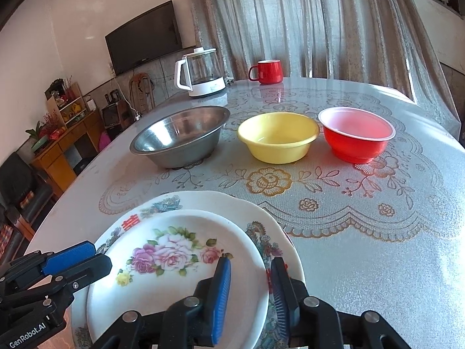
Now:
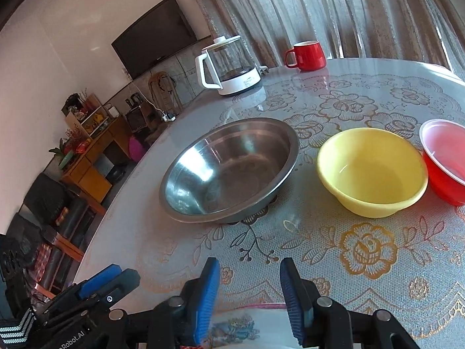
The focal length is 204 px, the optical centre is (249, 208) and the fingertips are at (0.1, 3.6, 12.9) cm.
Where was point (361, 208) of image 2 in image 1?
[263, 148]
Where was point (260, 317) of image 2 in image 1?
[185, 196]
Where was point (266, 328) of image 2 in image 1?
[188, 205]
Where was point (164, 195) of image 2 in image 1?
[134, 144]
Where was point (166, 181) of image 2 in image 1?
[137, 138]
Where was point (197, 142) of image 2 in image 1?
[164, 119]
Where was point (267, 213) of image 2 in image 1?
[202, 163]
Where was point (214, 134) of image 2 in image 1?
[177, 115]
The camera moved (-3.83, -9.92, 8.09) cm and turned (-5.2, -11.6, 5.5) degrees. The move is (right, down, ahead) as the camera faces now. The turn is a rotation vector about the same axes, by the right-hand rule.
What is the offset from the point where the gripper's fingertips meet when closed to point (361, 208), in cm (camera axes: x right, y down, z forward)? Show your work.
Match in image 1: (263, 148)
Lens distortion: significant, but it mostly cancels in the depth
Without the rotation = (263, 148) rotated by (5.2, 11.6, -5.5) degrees = (300, 122)
Disparity in y = 122 − 208 = -86 px
Pixels from centre = 122 − 208 = -86 px
Depth = (focal length × move down − pixels from centre × move ahead) / disparity = (204 × (-9.92) − (-86) × 8.09) / (-86) = (-2023.68 − (-695.74)) / (-86) = -1327.94 / (-86) = 15.4 cm
Right of the camera ≈ 9.6 cm
Down from the camera ≈ 0.0 cm
Offset = (right, down, depth) − fingertips = (9.6, 0.0, 15.4) − (0.1, 3.6, 12.9) = (9.5, -3.6, 2.5) cm
Between the fingers? no
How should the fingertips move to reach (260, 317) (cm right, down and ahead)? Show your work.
Match in image 1: (185, 196)
Lens distortion: too large to triangulate
Depth ≈ 12.2 cm
Right of the camera ≈ 0.8 cm
Down from the camera ≈ 7.2 cm
Offset = (right, down, depth) − fingertips = (0.8, 7.2, 12.2) − (0.1, 3.6, 12.9) = (0.7, 3.6, -0.7) cm
Between the fingers? no
